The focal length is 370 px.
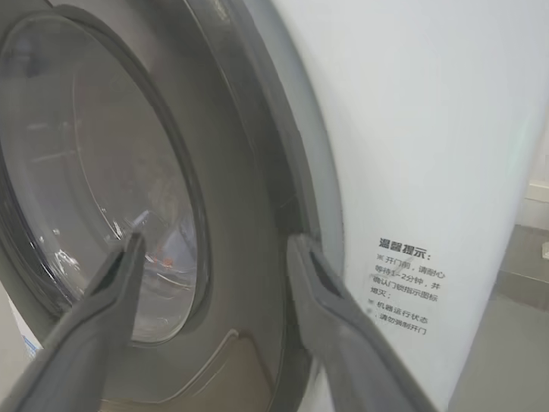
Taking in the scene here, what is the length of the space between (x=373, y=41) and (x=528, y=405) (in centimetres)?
78.9

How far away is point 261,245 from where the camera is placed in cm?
17.5

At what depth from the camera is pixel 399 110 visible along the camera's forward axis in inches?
6.55

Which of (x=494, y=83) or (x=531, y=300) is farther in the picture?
(x=531, y=300)

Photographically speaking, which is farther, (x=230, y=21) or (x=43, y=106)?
(x=43, y=106)

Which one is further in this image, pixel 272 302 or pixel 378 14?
pixel 272 302

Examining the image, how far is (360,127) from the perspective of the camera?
17.6 centimetres

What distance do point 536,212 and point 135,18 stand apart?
1.16 metres

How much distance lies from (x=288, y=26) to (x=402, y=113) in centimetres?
6.4

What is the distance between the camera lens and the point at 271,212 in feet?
0.54

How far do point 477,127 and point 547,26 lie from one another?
0.04 metres

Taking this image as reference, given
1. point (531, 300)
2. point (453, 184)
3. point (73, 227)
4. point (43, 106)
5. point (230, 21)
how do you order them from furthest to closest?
point (531, 300), point (73, 227), point (43, 106), point (453, 184), point (230, 21)

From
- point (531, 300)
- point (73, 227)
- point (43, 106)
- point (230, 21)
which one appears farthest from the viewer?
point (531, 300)

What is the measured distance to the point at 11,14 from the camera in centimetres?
24.5

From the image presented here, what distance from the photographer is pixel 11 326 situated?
76.6 centimetres

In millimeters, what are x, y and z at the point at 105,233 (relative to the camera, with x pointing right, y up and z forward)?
(-211, -34, 436)

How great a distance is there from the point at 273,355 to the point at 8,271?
375 mm

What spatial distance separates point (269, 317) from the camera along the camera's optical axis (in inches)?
7.43

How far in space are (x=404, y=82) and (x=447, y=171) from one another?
0.04m

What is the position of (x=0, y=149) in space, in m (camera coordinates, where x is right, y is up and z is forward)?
(-0.303, 0.064, 0.365)

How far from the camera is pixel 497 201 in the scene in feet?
0.53

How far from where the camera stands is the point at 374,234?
0.19 m

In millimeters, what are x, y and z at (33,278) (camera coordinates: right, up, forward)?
(-284, -86, 394)
